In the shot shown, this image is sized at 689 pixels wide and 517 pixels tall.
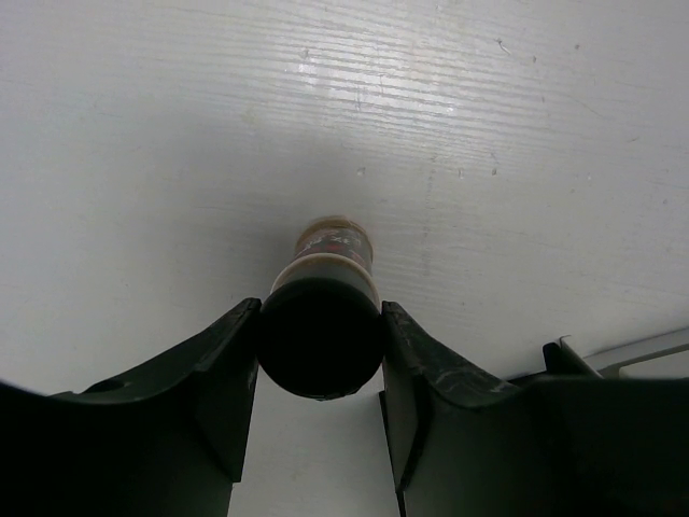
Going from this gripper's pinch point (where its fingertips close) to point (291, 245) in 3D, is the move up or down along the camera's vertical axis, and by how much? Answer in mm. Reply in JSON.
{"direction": "up", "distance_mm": 26}

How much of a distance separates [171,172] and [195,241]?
3.7 centimetres

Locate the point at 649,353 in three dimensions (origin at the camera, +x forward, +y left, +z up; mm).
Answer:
(231, -173, -50)

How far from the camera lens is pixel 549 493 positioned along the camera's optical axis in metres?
0.04

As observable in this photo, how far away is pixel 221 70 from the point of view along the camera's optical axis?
0.20 m

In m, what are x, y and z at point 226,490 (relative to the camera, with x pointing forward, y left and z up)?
(0.102, 0.027, -0.055)

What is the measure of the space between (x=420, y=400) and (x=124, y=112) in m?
0.20

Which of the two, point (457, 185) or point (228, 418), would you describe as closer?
point (228, 418)

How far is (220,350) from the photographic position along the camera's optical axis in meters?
0.10

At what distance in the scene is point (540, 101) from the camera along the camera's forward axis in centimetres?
20.5

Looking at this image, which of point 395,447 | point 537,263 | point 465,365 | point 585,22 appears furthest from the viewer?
point 537,263

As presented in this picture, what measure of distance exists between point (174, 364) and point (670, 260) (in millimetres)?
262

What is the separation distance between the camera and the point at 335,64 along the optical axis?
19.9cm

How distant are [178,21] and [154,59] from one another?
0.069 feet

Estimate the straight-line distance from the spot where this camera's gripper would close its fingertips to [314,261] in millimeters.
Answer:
18

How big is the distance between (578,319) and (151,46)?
266 mm

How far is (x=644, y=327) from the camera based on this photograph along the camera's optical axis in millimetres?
243

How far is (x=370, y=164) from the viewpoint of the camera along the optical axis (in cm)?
21.4

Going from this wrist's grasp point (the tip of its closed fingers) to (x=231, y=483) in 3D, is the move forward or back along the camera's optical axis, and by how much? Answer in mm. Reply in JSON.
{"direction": "back", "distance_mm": 41}

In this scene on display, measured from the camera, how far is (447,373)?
0.270 ft

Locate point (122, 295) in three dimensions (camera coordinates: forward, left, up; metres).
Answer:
(0.234, 0.119, -0.018)

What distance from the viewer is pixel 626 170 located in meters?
0.22

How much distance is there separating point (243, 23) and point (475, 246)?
0.522 ft

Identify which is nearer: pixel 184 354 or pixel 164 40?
pixel 184 354

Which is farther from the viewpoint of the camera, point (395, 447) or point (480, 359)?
point (480, 359)

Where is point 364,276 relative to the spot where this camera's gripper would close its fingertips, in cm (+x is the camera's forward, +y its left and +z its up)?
(0.0, -1.5, 1.2)

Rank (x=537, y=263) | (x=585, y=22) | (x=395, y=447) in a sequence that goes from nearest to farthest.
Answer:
(x=395, y=447) < (x=585, y=22) < (x=537, y=263)
